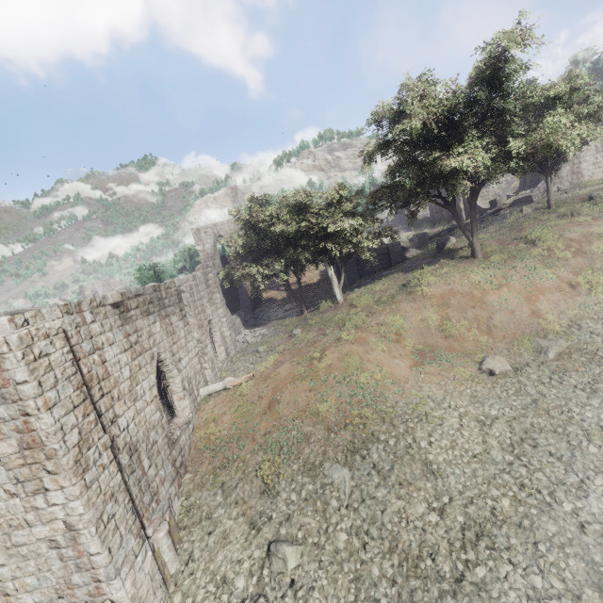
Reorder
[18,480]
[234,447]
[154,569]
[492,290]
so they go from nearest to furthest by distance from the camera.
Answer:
[18,480] < [154,569] < [234,447] < [492,290]

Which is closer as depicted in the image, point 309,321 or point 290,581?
point 290,581

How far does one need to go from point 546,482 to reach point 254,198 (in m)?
22.9

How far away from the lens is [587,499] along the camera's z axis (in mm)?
8250

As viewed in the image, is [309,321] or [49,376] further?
[309,321]

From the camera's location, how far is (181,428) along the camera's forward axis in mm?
12266

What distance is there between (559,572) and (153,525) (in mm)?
10576

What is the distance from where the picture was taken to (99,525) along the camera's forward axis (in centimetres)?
707

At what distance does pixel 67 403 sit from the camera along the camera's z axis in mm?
7098

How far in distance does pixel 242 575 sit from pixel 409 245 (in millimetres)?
37829

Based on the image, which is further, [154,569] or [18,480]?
[154,569]

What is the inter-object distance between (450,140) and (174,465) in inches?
829

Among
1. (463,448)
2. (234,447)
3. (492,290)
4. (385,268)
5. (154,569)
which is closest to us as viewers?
(154,569)

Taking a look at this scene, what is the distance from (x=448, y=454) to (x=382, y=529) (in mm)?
3331

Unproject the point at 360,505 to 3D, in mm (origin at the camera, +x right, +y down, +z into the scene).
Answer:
(1820, 6306, 9320)

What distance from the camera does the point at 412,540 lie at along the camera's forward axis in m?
8.25

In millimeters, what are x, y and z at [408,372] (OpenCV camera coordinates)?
(4968, 3305, 14008)

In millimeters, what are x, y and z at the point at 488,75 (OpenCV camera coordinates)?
(9150, -11039, 14750)

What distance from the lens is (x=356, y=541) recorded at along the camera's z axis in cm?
851

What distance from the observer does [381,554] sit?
8.13 metres

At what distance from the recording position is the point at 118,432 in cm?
883

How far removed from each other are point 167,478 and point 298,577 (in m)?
5.30

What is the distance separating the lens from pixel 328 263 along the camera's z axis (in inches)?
859
